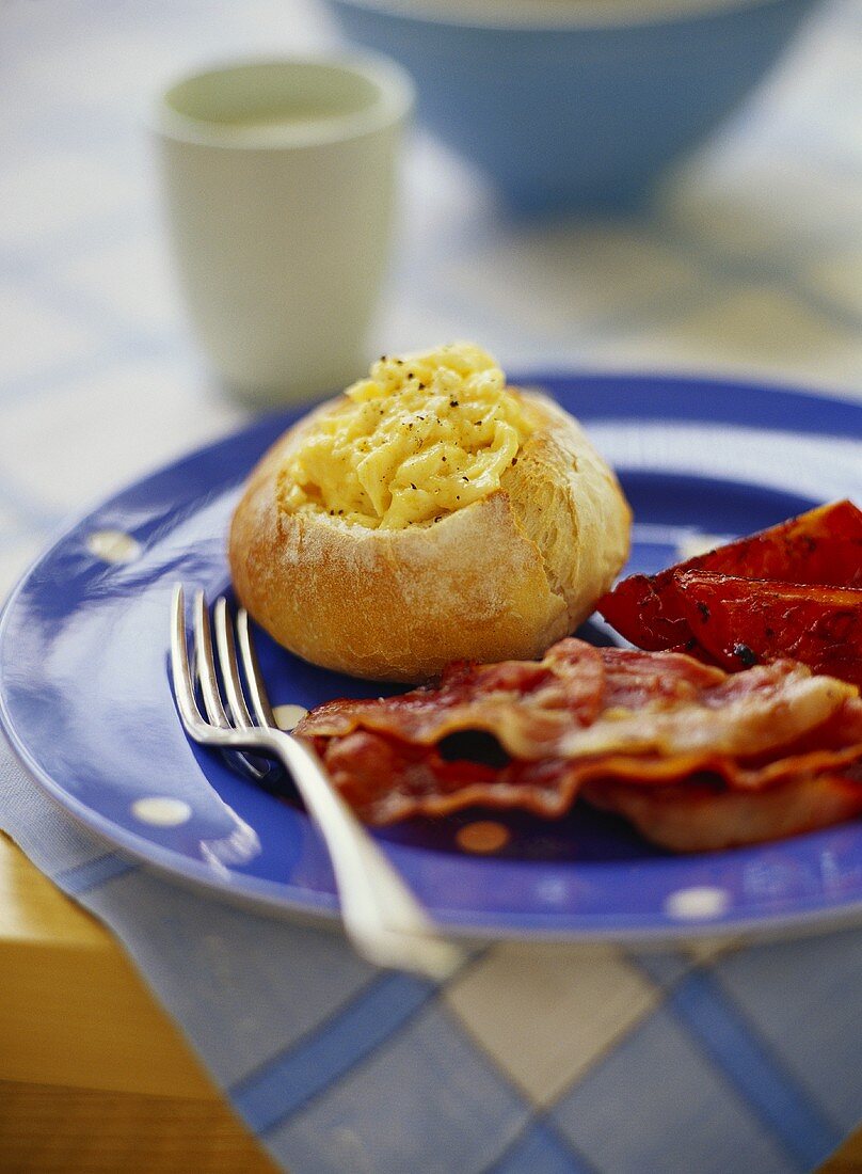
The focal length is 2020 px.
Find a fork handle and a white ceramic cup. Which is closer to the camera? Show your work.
Fork handle: pixel (365, 877), depth ~ 41.5 cm
White ceramic cup: pixel (284, 215), depth ~ 66.5 cm
Comparison: 41.5 < 66.5
Answer: fork handle
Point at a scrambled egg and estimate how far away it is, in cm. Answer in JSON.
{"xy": [411, 442], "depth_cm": 50.8}
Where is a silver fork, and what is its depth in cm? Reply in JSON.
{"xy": [342, 834], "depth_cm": 42.4}
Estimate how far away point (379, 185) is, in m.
0.683
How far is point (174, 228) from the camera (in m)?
0.681
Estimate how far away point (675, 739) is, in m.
0.435
